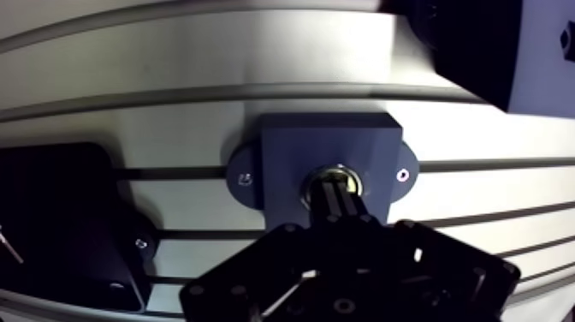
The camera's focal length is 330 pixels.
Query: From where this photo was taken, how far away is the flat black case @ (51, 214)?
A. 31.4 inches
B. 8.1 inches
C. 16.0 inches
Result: B
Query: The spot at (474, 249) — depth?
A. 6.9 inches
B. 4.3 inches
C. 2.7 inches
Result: B
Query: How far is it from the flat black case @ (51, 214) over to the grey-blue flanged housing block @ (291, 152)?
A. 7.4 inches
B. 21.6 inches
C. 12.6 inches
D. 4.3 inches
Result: A
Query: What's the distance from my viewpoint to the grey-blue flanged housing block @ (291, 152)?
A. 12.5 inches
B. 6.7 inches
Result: B
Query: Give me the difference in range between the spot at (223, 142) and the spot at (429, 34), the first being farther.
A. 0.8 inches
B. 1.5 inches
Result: B
